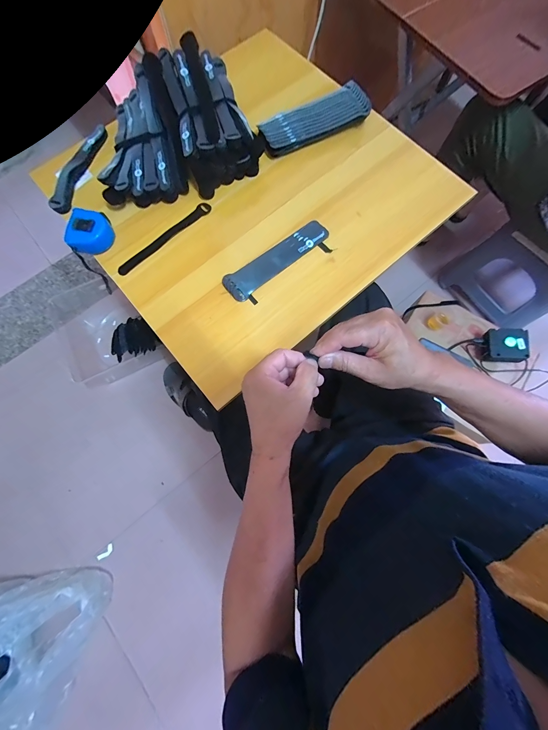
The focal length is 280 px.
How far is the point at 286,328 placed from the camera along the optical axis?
1.558 ft

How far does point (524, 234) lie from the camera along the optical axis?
0.685m

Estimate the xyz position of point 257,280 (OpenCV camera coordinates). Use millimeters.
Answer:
(-29, -144, 478)

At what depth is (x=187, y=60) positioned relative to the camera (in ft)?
1.544

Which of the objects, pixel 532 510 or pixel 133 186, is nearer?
pixel 532 510

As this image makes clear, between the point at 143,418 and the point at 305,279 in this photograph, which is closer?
the point at 305,279

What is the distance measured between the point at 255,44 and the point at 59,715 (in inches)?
64.90

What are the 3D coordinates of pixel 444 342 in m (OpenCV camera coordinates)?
(0.434, -0.057, 0.719)

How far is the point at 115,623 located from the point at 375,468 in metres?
0.921

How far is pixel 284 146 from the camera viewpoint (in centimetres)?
51.7

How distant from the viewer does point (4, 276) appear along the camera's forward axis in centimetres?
115.0

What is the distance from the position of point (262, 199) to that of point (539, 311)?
0.829m

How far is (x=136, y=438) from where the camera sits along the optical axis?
2.949 ft

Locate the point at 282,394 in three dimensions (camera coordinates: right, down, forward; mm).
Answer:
(9, 31, 290)

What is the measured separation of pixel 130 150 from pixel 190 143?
0.121 m

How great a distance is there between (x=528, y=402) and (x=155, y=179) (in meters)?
0.628

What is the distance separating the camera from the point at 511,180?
0.641 meters

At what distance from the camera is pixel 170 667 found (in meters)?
0.811

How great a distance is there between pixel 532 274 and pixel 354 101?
0.626m

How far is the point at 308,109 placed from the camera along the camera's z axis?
0.515 meters

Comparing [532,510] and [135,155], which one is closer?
[532,510]

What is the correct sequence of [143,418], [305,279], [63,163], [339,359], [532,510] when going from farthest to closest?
[143,418], [63,163], [305,279], [339,359], [532,510]

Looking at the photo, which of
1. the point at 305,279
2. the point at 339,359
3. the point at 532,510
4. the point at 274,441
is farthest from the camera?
the point at 305,279
